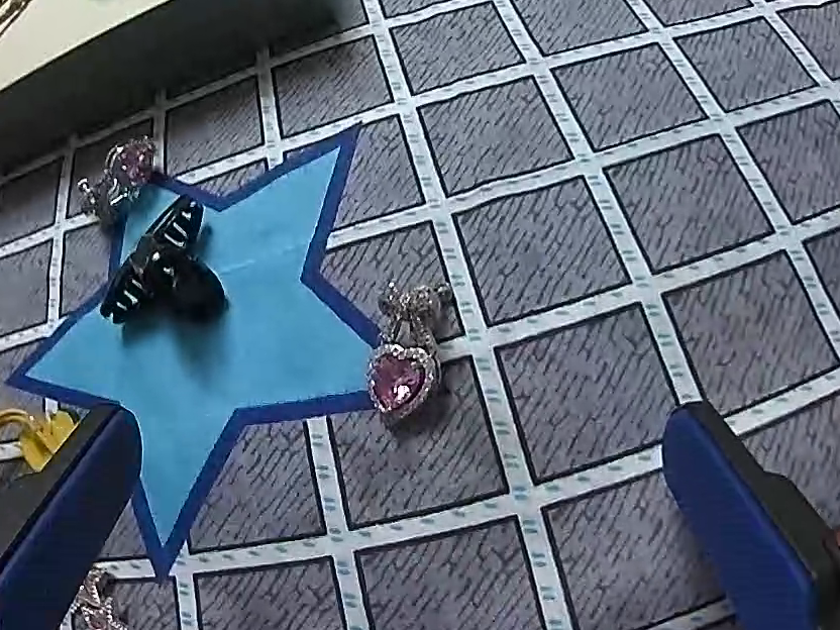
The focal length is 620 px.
From the image, the width of the pink heart pendant is estimated at 15 mm.
The vector from the blue star located at (x=284, y=352) to the pink heart pendant located at (x=402, y=375) has a length of 36 mm.
Between the grey checked cloth located at (x=766, y=133) and the dark clip located at (x=166, y=270), the distance is 173 mm.
